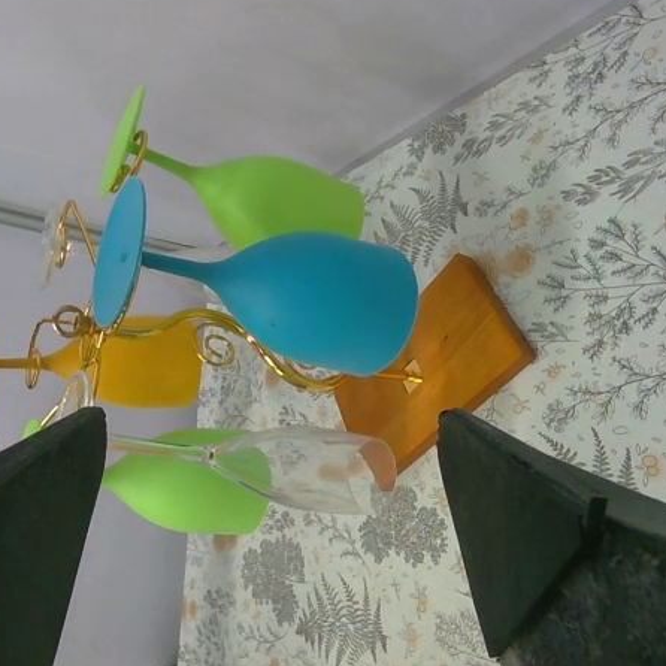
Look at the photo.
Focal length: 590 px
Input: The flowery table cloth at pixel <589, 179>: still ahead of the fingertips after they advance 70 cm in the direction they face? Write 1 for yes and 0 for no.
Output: 0
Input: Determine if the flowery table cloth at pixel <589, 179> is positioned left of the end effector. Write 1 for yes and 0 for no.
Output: 0
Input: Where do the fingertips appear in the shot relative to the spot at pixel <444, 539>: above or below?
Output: above
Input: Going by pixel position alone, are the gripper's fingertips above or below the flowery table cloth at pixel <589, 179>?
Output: below
